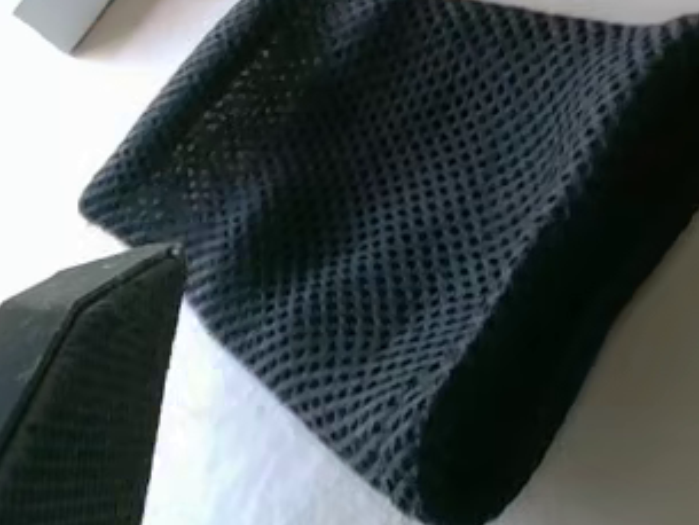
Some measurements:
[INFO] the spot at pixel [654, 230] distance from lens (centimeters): 13.3
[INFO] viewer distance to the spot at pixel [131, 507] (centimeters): 8.4
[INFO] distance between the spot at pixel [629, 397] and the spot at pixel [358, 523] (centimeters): 4.9
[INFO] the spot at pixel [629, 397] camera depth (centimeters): 12.9
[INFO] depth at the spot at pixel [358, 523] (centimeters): 15.0
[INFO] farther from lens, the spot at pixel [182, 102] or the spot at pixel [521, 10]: spot at pixel [182, 102]
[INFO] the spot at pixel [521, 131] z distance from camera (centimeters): 15.0
